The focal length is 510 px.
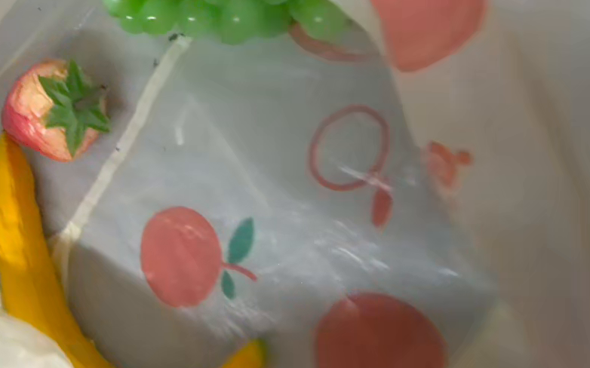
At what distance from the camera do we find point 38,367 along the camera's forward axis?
199 mm

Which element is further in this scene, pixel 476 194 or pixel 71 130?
pixel 71 130

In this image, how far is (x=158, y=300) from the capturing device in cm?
24.6

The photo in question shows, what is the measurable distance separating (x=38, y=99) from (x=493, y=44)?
0.592ft

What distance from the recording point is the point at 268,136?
240 mm

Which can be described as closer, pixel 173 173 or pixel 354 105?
pixel 354 105

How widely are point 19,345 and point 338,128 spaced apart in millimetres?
163

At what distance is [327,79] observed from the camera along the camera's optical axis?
23.5cm

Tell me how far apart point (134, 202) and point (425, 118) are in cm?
15.7

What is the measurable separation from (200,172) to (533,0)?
0.147 meters

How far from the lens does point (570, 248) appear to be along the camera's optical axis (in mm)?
145

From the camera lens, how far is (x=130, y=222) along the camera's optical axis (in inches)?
10.07

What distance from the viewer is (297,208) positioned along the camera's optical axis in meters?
0.233

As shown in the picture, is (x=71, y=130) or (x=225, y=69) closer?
(x=71, y=130)

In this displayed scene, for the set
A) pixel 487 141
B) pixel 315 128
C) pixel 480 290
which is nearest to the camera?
pixel 487 141

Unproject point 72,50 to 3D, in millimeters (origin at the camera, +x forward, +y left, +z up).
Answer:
(280, 131, 75)

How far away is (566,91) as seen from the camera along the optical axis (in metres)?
0.143

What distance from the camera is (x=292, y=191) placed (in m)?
0.234

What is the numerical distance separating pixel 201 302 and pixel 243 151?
0.223 feet

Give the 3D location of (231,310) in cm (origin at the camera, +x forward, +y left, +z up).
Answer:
(23.6, 3.0, -5.2)

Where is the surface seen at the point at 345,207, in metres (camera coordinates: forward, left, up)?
(0.228, -0.017, -0.008)

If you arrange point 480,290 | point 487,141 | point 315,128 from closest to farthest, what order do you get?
point 487,141 < point 480,290 < point 315,128

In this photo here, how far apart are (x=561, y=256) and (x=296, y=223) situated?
104 millimetres
